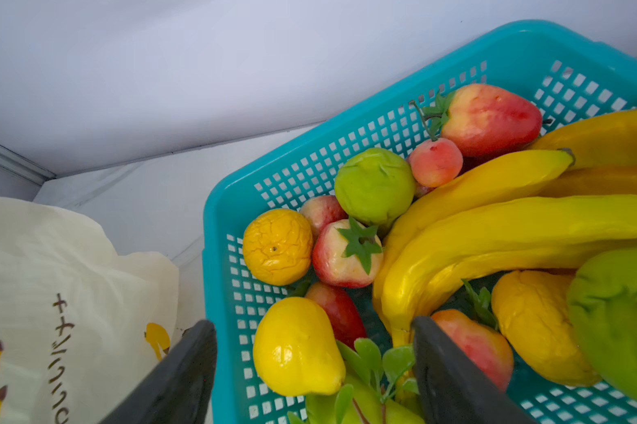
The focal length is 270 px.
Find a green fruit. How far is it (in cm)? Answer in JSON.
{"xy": [376, 181], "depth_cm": 23.8}
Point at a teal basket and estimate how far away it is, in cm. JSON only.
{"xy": [574, 75], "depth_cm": 22.2}
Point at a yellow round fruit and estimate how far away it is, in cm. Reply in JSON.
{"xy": [530, 293], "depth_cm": 18.5}
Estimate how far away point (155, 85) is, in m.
0.410
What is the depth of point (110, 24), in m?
0.339
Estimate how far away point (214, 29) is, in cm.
33.2
